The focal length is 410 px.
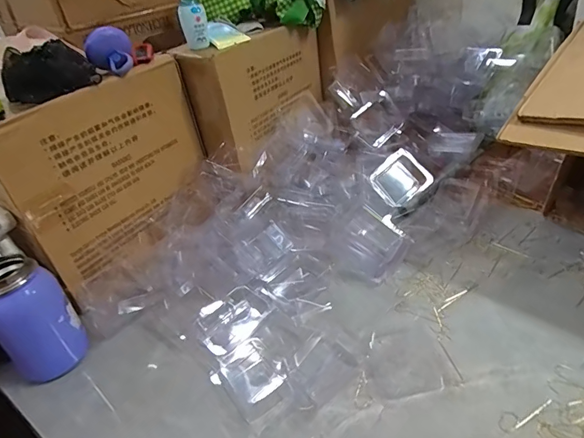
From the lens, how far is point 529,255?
1.800 ft

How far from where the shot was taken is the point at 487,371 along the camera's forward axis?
425 millimetres

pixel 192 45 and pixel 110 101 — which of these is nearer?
pixel 110 101

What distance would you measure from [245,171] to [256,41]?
0.691 feet

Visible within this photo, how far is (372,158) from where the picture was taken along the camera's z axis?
27.47 inches

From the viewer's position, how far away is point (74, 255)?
567 mm

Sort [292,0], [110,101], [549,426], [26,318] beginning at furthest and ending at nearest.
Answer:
1. [292,0]
2. [110,101]
3. [26,318]
4. [549,426]

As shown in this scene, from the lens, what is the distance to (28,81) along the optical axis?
1.627ft

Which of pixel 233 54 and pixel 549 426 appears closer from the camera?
pixel 549 426

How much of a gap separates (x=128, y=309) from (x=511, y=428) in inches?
17.33

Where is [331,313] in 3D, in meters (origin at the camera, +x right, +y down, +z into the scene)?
(0.049, 0.116, 0.514)

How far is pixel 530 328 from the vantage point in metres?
0.456

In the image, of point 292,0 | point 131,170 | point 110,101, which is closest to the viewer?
point 110,101

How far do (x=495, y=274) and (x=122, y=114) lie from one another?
54.4 cm

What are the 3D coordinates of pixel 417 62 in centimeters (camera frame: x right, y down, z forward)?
(24.2, -30.2, 76.6)

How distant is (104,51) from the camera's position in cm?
54.9

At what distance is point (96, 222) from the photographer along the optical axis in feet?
1.891

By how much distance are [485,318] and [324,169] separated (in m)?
0.332

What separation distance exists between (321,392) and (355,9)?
0.693 metres

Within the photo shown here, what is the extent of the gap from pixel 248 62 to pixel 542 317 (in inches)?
21.00

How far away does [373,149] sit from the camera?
2.302 ft

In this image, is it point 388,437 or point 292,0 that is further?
point 292,0

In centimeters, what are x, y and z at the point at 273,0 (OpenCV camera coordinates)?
(-3.0, -37.1, 67.4)
